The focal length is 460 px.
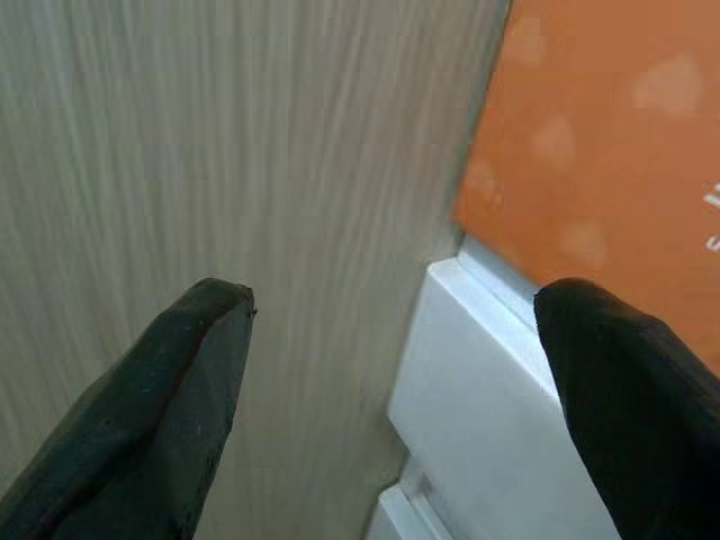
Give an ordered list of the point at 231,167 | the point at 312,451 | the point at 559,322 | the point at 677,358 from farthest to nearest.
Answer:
the point at 312,451, the point at 231,167, the point at 559,322, the point at 677,358

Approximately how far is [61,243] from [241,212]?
0.189ft

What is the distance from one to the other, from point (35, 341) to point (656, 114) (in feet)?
0.73

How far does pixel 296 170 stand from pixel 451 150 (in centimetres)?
7.3

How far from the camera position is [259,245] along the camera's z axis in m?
0.18

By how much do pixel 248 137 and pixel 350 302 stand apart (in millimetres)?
100

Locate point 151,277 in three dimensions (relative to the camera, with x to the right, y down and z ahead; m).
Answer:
(-0.076, 0.005, 0.165)

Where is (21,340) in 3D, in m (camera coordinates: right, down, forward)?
(-0.115, 0.026, 0.154)

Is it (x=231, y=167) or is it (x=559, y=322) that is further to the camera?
(x=231, y=167)

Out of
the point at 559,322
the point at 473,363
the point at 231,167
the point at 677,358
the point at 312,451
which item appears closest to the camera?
the point at 677,358

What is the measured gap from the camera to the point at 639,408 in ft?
0.22

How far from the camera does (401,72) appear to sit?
6.58 inches

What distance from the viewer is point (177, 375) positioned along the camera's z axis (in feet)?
0.21

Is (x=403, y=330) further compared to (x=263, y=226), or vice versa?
(x=403, y=330)

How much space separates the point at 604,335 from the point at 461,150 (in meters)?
0.14

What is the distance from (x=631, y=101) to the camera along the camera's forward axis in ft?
0.51

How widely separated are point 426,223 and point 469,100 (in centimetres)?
5.9

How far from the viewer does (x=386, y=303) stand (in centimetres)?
24.1

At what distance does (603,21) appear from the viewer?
0.16 metres

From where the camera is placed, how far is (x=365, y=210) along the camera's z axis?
0.20m

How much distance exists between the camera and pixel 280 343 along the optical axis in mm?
218

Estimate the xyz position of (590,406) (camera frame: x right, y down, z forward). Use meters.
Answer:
(0.040, 0.025, 0.080)
